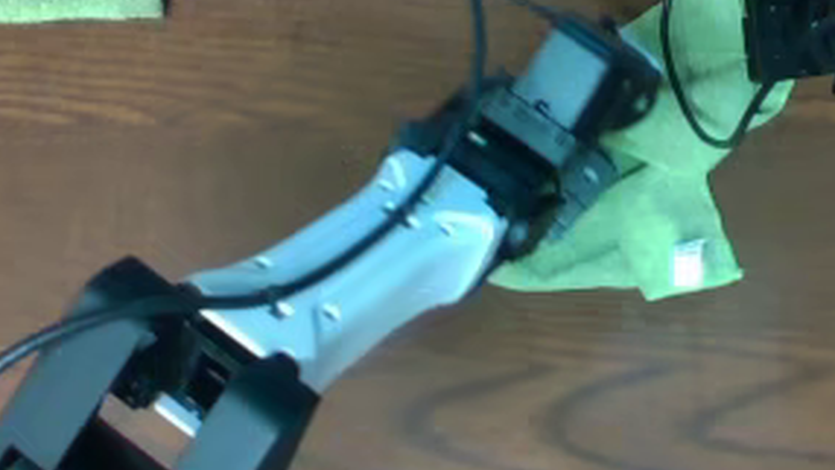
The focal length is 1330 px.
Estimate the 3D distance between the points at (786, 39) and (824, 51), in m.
0.04
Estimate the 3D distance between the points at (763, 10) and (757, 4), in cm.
0.6
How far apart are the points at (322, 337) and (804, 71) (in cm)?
49.4
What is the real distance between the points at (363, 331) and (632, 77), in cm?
23.3
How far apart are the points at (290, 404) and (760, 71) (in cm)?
52.0
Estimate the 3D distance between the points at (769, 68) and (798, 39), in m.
0.03
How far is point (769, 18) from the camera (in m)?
0.89
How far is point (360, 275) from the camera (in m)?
0.54
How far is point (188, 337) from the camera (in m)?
0.48
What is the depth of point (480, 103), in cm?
81.4
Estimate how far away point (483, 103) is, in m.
0.81
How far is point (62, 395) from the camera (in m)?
0.47
